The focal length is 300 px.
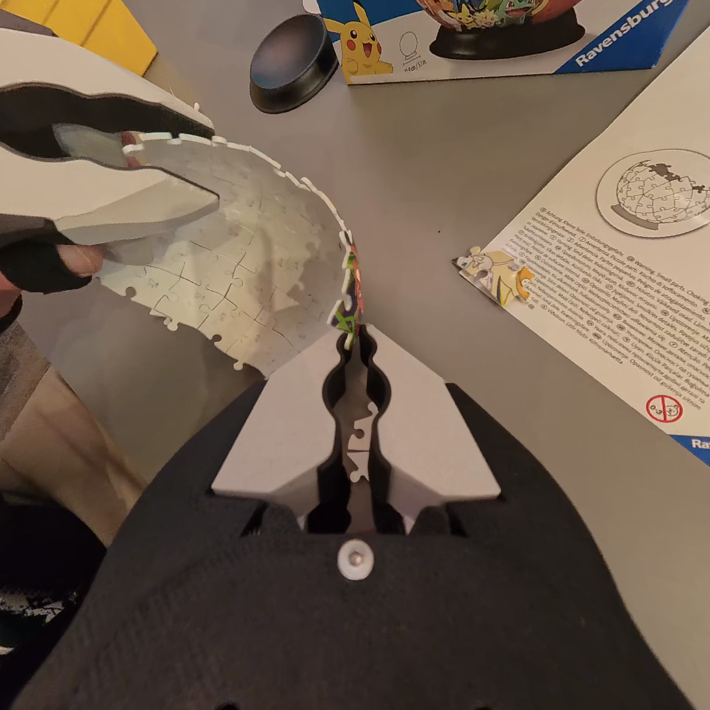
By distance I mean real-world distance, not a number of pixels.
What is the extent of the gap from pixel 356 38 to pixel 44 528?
0.407 meters

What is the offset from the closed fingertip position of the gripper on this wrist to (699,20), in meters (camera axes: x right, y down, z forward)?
(0.178, -0.159, 0.002)

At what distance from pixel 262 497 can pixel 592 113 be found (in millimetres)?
246

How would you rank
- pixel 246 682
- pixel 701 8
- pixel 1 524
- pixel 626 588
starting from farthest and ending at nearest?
1. pixel 1 524
2. pixel 701 8
3. pixel 626 588
4. pixel 246 682

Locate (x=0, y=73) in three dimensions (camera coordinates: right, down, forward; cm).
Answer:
(-12.5, -9.9, 10.5)

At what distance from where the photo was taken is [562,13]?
0.151 meters

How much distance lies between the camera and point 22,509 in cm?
22.8

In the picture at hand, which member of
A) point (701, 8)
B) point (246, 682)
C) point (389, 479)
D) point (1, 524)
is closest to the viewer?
point (246, 682)

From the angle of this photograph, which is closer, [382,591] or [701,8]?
[382,591]

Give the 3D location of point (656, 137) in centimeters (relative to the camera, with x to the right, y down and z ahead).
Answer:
(15.4, -11.1, 15.2)

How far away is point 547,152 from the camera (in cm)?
17.0

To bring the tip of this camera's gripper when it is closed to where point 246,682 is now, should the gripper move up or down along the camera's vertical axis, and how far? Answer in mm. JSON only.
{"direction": "down", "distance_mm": 57}

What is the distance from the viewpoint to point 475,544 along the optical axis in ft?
0.171

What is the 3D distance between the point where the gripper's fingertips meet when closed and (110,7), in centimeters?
44.1

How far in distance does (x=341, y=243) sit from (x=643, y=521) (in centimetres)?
17.7

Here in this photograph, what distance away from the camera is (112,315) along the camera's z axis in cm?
28.0

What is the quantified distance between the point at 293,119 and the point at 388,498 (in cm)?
29.6

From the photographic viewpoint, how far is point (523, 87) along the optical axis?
183mm

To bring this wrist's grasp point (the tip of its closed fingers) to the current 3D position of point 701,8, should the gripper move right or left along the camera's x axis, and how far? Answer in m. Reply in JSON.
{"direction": "right", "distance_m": 0.180}

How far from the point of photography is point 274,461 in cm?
7.0

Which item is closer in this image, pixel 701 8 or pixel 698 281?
pixel 698 281

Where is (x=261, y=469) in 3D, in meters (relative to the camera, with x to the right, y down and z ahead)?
(-0.021, 0.026, 0.068)

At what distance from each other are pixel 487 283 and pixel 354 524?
152mm

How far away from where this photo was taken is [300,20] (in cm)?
25.0

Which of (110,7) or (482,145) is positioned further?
(110,7)

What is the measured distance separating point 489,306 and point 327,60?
9.48 inches

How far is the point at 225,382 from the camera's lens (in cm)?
21.8
